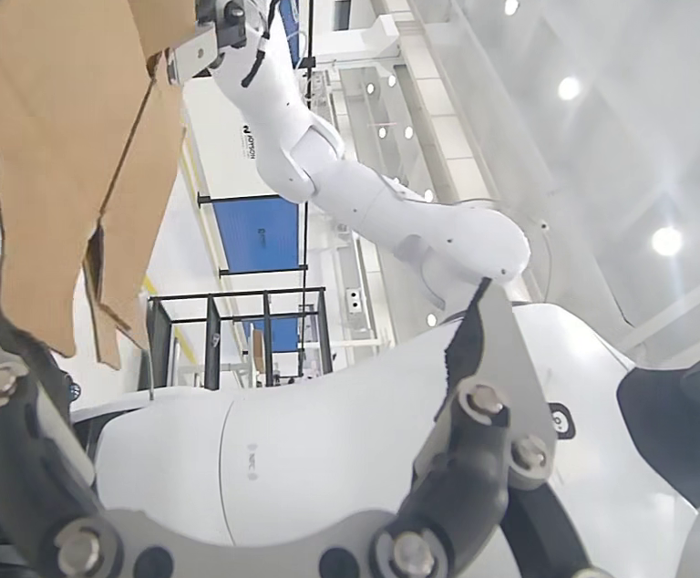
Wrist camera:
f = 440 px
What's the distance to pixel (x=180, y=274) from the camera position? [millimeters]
3281 mm
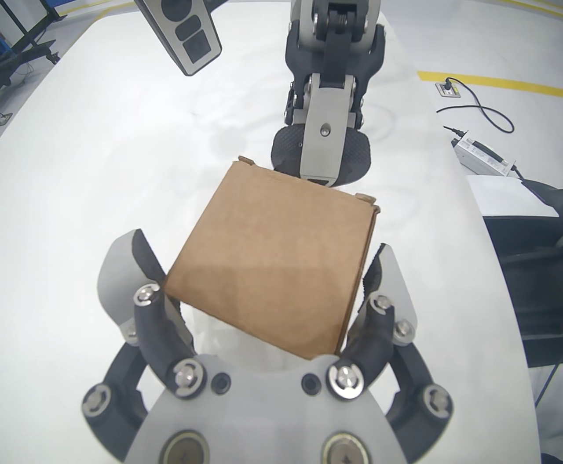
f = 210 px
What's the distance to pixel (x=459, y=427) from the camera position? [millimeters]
127 mm
